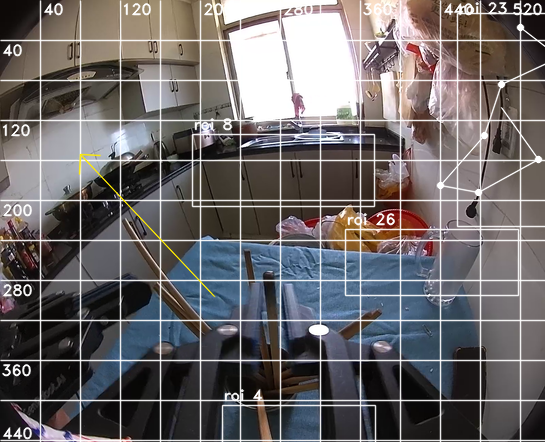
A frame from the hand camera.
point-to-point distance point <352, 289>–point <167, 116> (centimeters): 215.7
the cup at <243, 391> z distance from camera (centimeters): 18.7
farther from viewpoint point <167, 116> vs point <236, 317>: point <167, 116>
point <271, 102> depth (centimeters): 167.2
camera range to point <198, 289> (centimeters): 43.8
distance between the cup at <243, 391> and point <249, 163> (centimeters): 139.3
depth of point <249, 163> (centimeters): 140.0
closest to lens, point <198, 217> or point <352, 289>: point <352, 289>
